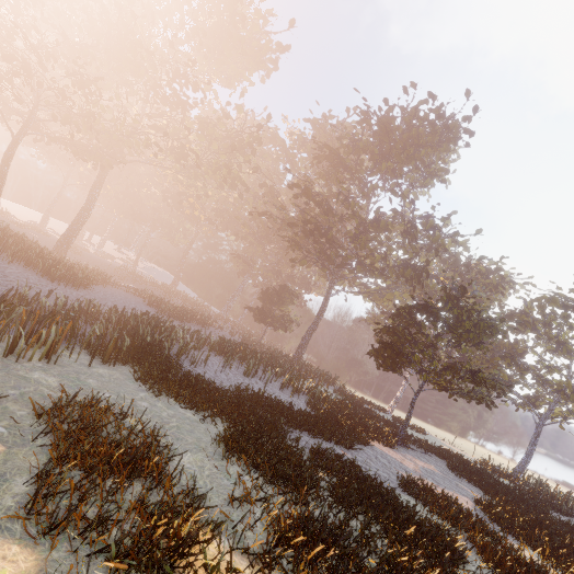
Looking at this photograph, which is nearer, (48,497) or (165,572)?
(165,572)

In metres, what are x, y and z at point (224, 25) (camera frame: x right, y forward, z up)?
(-6.66, 37.60, 27.08)

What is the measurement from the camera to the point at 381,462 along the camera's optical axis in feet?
43.5

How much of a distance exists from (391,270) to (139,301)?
23677 millimetres

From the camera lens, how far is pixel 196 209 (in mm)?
52305

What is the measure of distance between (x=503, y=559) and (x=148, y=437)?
27.8ft

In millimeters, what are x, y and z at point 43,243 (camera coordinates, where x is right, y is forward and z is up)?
(-29353, 41040, 5116)

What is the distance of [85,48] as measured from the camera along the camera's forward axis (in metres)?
25.7

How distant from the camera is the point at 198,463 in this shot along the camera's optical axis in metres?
6.93

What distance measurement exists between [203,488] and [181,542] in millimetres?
1916

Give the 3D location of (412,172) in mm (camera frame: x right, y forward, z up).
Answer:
(10982, 32063, 10000)

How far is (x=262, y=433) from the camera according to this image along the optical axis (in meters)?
9.81

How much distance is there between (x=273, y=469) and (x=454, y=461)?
1554 cm

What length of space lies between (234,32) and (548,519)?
157 feet

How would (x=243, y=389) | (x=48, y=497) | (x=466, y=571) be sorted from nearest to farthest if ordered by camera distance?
(x=48, y=497) < (x=466, y=571) < (x=243, y=389)

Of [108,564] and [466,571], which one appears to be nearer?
[108,564]

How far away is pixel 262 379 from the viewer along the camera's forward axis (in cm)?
2007

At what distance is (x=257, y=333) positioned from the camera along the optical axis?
2180 inches

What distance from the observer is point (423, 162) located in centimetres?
3259

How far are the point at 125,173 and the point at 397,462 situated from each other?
56.4 m

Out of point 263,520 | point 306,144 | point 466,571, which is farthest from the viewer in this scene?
point 306,144

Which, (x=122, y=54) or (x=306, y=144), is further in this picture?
(x=306, y=144)

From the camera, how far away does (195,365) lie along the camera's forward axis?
15.4m
